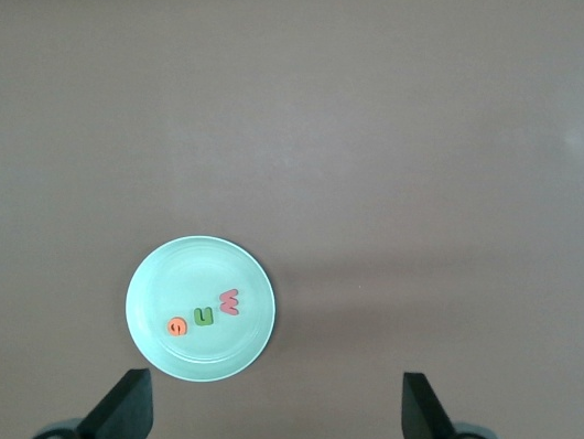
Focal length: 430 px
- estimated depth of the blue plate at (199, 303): 58.8 cm.
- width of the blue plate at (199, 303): 19.8 cm.
